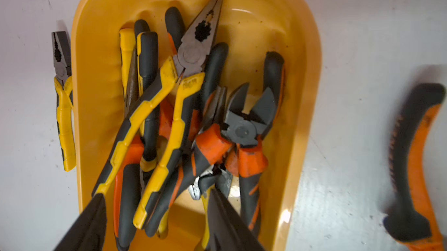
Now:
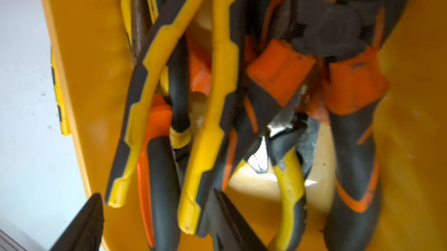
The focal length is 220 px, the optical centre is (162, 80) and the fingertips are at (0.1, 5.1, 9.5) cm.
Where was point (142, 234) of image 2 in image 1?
[112, 227]
